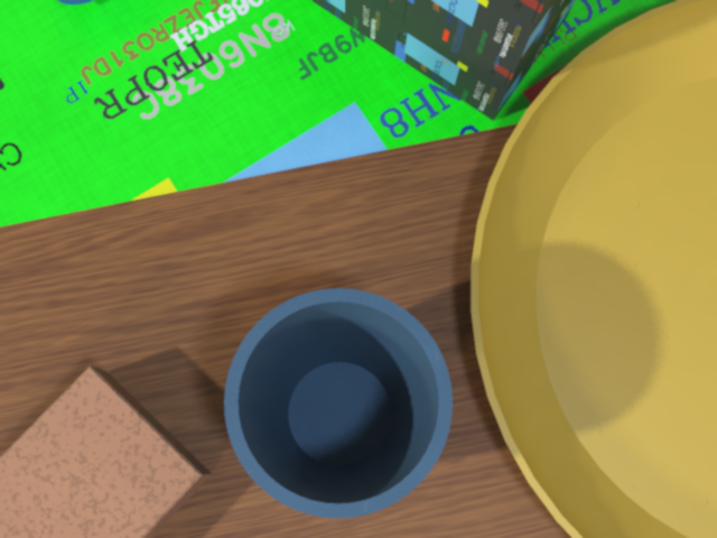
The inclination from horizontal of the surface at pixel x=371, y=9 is 90°.
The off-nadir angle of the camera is 11°.
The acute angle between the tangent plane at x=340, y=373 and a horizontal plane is 0°.
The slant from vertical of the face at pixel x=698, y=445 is 90°.
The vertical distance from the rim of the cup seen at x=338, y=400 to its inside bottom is 79 mm.
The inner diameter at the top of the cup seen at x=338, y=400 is 61 mm.
